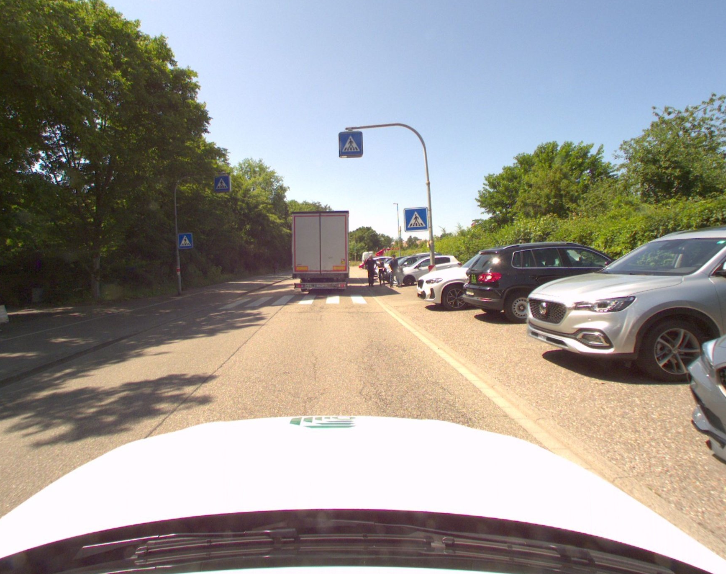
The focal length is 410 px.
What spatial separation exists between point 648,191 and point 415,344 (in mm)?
17043

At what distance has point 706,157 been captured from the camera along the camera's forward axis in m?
19.0

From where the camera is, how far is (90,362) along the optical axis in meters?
6.76

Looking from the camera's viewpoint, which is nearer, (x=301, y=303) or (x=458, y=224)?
(x=301, y=303)

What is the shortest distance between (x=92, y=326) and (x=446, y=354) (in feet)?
31.3

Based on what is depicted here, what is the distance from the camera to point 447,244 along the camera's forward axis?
1267 inches

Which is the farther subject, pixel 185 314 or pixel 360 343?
pixel 185 314

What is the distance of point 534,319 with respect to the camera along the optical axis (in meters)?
5.86

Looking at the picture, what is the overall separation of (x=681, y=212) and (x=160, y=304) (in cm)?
1726

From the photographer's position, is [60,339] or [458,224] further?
[458,224]

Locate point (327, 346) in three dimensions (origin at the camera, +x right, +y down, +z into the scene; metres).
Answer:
(-0.67, 1.03, 7.17)

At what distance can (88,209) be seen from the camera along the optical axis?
16.4 meters

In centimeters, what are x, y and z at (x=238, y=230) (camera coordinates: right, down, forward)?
(-1462, -648, 4560)

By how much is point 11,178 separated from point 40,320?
14.1ft

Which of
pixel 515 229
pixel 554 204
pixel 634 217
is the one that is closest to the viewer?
pixel 634 217

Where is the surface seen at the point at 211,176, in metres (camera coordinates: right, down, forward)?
(-6.98, -5.00, 17.60)

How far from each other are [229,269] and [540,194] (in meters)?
25.5

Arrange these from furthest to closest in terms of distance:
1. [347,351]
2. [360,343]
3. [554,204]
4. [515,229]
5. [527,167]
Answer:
[527,167], [554,204], [515,229], [360,343], [347,351]

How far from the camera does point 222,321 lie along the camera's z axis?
10.9 metres

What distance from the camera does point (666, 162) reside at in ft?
59.4

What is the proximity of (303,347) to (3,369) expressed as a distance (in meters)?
4.92

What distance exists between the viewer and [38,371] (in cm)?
613

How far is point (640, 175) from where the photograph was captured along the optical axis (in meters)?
18.7
